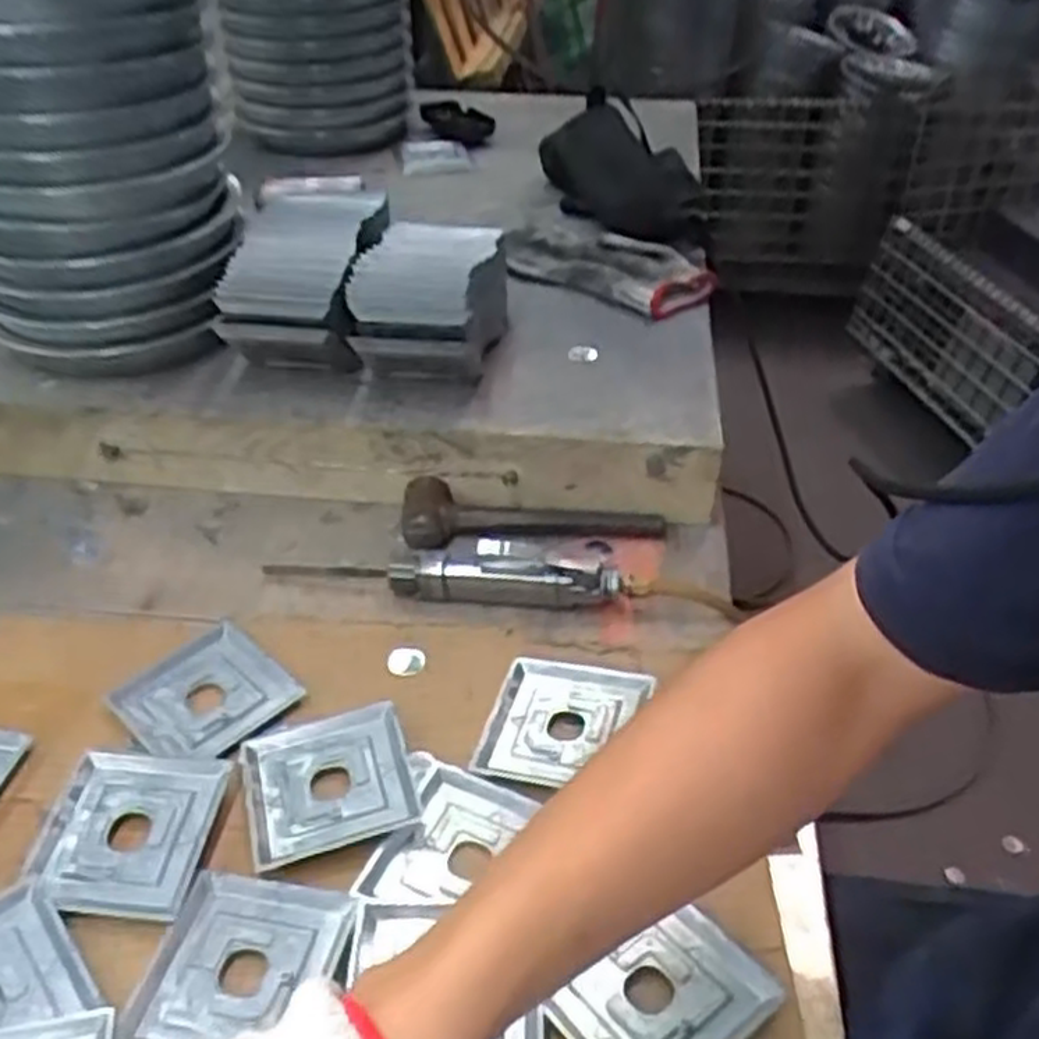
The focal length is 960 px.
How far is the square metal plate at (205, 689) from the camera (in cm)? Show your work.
Edges: (137, 744), (269, 655)
True size ≈ 9.8 cm
Apparent size = sqrt((269 - 137)^2 + (744 - 655)^2) = 159 px
Distance = focal length * true size / apparent size = 960 * 9.8 / 159 = 59.2 cm
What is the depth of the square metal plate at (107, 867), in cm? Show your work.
Edges: (25, 873), (230, 764)
True size ≈ 12.5 cm
Apparent size = sqrt((230 - 25)^2 + (873 - 764)^2) = 232 px
Distance = focal length * true size / apparent size = 960 * 12.5 / 232 = 51.7 cm
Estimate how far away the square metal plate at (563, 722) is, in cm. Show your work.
Edges: (470, 768), (654, 679)
True size ≈ 12.1 cm
Apparent size = sqrt((654 - 470)^2 + (768 - 679)^2) = 204 px
Distance = focal length * true size / apparent size = 960 * 12.1 / 204 = 56.9 cm
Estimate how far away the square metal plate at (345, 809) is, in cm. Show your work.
Edges: (245, 807), (407, 761)
True size ≈ 9.4 cm
Apparent size = sqrt((407 - 245)^2 + (807 - 761)^2) = 168 px
Distance = focal length * true size / apparent size = 960 * 9.4 / 168 = 53.7 cm
